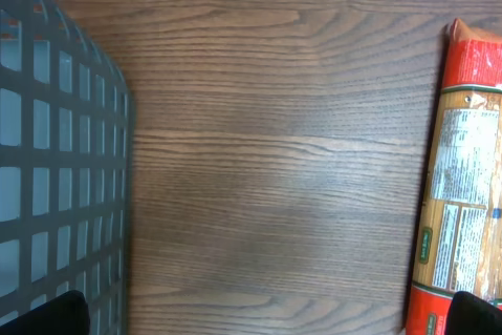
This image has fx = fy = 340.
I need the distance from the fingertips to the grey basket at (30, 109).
0.18 m
